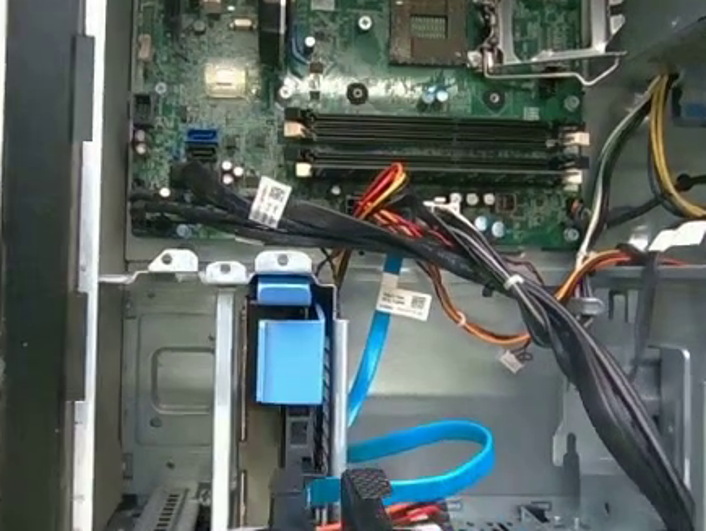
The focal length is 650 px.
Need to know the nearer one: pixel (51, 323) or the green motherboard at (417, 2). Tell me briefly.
It's pixel (51, 323).
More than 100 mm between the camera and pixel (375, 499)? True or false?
true
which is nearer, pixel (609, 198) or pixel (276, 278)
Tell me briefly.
It looks like pixel (276, 278) is nearer.
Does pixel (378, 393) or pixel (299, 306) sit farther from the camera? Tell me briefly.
My answer is pixel (378, 393).
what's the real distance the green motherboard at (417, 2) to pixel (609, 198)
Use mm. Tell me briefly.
Just about 150 mm.
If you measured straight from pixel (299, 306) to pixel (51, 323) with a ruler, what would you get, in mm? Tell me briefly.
~74 mm
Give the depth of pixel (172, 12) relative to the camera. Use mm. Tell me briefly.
Estimated at 328 mm.
